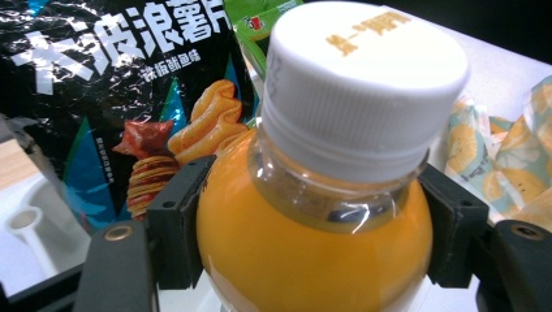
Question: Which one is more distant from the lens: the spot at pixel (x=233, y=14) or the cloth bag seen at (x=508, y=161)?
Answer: The spot at pixel (x=233, y=14) is more distant.

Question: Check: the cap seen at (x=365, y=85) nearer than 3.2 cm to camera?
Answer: no

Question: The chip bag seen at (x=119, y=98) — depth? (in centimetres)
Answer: 12.8 cm from the camera.

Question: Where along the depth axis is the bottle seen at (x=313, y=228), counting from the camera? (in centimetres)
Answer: 6.1 cm, roughly.

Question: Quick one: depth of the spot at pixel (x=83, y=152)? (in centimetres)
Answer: Somewhere near 12.4 cm.

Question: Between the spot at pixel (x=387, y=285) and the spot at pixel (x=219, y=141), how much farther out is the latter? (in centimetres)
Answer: The spot at pixel (x=219, y=141) sits 10.3 cm further back.

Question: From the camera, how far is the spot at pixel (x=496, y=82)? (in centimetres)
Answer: Approximately 39.8 cm.

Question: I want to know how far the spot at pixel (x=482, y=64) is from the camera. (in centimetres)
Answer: Its depth is about 43.1 cm.

